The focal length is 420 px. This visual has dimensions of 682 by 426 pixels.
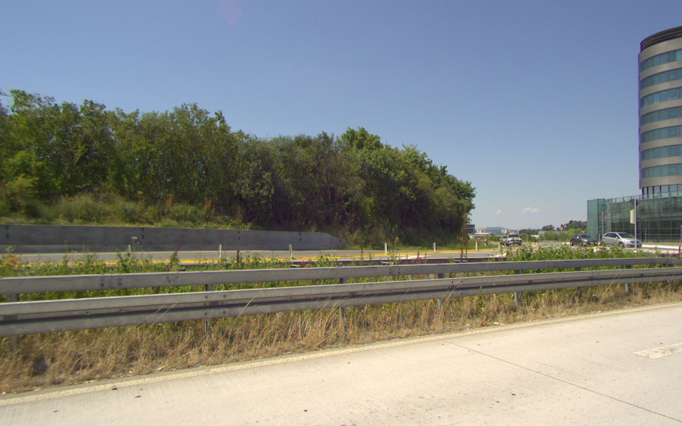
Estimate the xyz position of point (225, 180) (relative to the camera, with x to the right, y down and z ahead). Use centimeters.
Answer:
(-670, -182, 2467)

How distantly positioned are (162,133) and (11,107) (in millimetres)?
6546

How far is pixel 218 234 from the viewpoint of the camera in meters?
22.4

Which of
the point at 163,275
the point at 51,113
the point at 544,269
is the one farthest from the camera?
the point at 51,113

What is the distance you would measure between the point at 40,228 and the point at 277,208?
41.1 ft

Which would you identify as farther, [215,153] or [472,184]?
[472,184]

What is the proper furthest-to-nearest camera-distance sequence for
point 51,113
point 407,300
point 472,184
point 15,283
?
point 472,184 > point 51,113 > point 407,300 > point 15,283

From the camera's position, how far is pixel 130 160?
21863 mm

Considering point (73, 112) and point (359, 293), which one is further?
point (73, 112)

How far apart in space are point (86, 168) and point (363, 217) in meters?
19.9

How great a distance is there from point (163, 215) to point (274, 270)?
17.9 meters

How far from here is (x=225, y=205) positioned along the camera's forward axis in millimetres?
25208

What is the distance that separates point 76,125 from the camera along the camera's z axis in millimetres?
21251

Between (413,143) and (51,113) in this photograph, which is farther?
(413,143)

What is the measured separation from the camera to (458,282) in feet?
23.6

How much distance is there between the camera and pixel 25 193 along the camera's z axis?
18.0 meters

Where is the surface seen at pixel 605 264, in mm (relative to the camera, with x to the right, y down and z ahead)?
(6342, 1181, 10251)

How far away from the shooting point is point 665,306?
27.9ft

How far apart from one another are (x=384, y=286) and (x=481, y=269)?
2.35 metres

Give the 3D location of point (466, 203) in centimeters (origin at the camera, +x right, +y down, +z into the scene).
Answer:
(1946, -149, 6635)

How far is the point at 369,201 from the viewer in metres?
35.4

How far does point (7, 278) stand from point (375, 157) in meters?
31.7

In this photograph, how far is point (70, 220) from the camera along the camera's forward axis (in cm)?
1807
